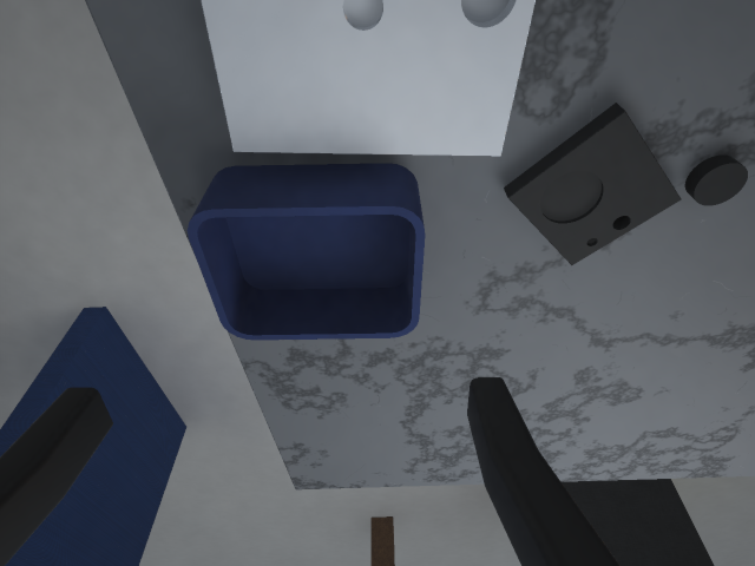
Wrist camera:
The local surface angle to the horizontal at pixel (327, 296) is 90 deg.
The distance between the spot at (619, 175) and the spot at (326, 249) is 0.207 m.
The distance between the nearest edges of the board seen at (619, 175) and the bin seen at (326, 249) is 0.059 m.
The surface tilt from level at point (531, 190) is 1 deg.
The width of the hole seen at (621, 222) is 0.012 m.
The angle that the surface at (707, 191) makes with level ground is 0 deg.
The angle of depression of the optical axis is 48 deg.
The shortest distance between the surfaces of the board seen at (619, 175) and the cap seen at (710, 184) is 0.008 m.
